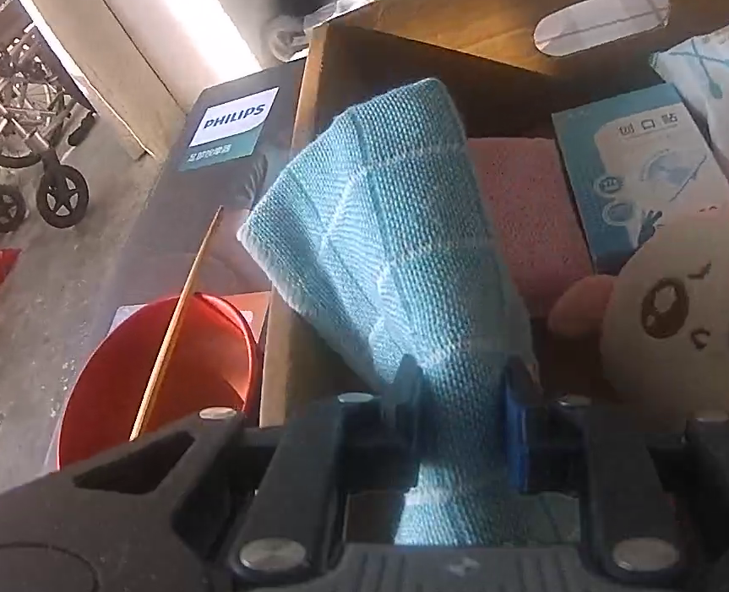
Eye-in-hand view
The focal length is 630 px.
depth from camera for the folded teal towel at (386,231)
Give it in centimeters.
14.2 centimeters
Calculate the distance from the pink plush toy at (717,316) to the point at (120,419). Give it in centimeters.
37.7 centimeters
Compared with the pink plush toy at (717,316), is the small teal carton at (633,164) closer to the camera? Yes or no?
no
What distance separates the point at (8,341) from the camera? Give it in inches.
59.5 inches
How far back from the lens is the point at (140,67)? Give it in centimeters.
155.5 centimeters
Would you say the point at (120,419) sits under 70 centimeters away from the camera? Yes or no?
yes
